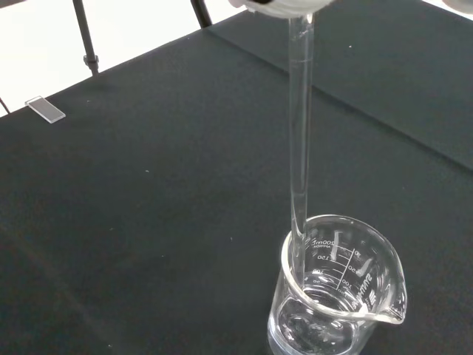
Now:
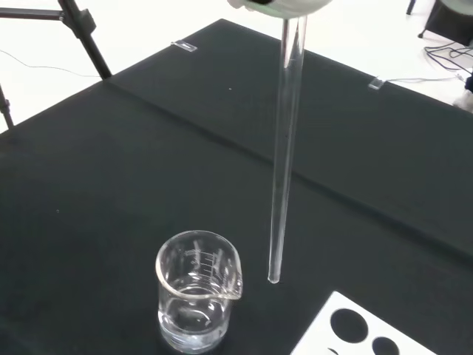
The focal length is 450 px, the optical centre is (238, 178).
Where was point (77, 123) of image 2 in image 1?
[172, 74]
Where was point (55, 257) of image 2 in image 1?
[142, 227]
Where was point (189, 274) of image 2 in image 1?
[313, 272]
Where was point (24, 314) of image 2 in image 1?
[101, 295]
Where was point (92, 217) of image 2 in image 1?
[185, 183]
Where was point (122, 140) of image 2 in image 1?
[222, 97]
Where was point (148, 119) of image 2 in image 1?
[253, 75]
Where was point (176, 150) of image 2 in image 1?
[285, 113]
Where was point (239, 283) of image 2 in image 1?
[400, 300]
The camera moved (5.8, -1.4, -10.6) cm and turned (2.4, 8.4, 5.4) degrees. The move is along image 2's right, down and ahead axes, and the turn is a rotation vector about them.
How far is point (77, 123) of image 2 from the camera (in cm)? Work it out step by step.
Same point in image 1: (172, 74)
Lens distortion: small
With the camera's turn undone = (172, 74) rotated by (-2.4, -8.4, -5.4) degrees = (95, 100)
Shift in y = 100 - 123 = -23 px
Pixels from centre = 100 - 178 = -78 px
Depth = (focal length × move down - pixels from centre × move ahead) / shift = (450 × (-1.4) - (-78) × (-10.6)) / (-23) = (-630 - 826.8) / (-23) = -1456.8 / (-23) = 63.3 cm
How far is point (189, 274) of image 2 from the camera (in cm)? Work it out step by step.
Same point in image 1: (313, 272)
Lens distortion: small
With the camera's turn undone = (313, 272) rotated by (-2.4, -8.4, -5.4) degrees = (256, 286)
Shift in x = 256 - 189 = 67 px
Pixels from centre = 256 - 238 = 18 px
Depth = (focal length × move right - pixels from centre × move ahead) / shift = (450 × 5.8 - 18 × (-10.6)) / 67 = (2610 - (-190.8)) / 67 = 2800.8 / 67 = 41.8 cm
